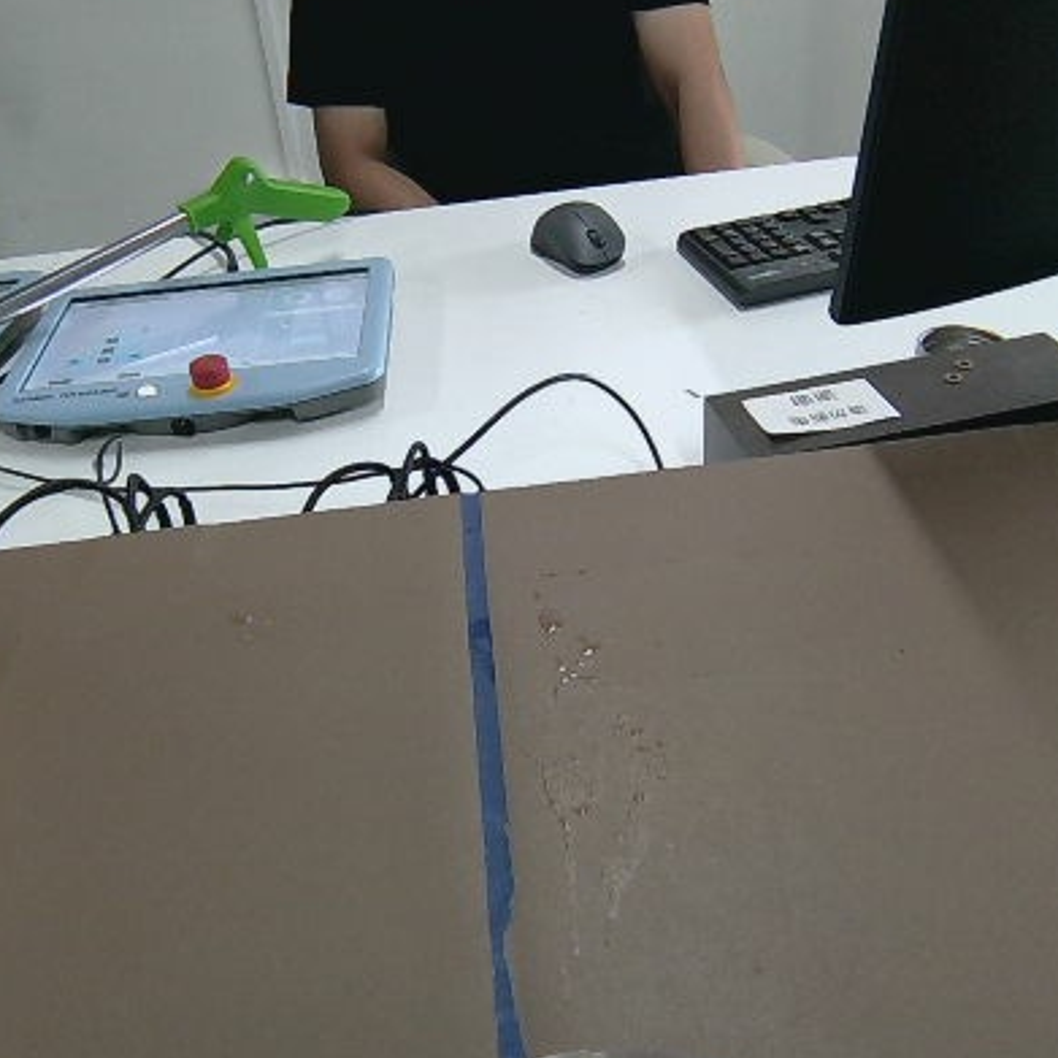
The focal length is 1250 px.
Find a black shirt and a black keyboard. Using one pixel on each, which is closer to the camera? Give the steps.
Black shirt: at (483, 28), depth: about 144.5 cm
Black keyboard: at (759, 258), depth: about 104.5 cm
Compare the depths: 104.5 < 144.5
Closer to the camera: black keyboard
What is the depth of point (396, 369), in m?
0.980
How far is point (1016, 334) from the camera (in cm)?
93.4
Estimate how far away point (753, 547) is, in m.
0.585
